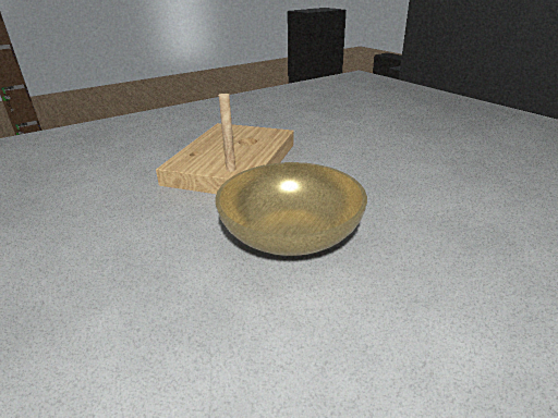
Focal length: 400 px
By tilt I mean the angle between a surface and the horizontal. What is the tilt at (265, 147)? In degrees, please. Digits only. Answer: 0
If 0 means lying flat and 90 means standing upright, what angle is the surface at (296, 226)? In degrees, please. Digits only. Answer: 0
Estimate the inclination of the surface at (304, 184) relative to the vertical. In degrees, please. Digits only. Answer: 34
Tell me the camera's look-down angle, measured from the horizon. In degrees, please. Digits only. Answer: 31
